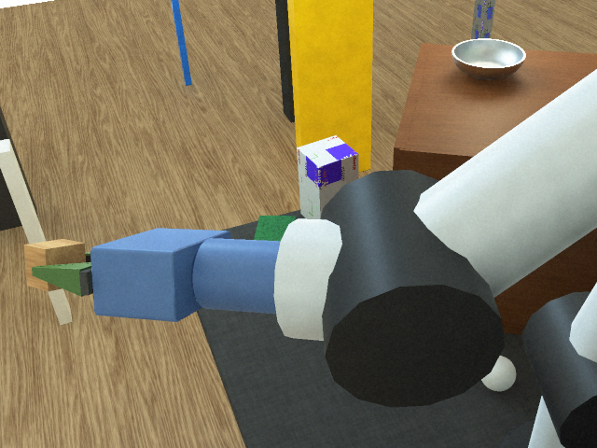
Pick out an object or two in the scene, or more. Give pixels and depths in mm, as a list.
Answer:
- bowl (488,58): 924 mm
- box (324,173): 1005 mm
- ball (501,375): 783 mm

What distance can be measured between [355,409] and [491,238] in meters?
0.482

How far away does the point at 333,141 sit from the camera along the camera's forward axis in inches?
41.42

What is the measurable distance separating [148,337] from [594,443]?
1807 mm

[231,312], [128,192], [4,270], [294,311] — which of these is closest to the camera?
[294,311]

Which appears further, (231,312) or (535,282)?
(231,312)

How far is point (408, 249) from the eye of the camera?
0.367 meters

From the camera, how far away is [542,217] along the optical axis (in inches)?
14.48

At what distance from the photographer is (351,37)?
2.533 meters

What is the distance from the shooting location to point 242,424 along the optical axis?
0.795 metres

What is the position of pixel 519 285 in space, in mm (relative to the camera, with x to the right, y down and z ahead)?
(277, 77, 830)

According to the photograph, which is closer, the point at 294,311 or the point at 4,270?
the point at 294,311

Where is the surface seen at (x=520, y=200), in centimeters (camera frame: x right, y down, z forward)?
(12.4, -1.3, 36.8)

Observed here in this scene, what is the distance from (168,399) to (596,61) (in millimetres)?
1538

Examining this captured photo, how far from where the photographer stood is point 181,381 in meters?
2.052

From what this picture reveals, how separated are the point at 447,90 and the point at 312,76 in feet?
5.739

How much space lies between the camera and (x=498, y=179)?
37.5 centimetres

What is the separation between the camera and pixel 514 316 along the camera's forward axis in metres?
0.863
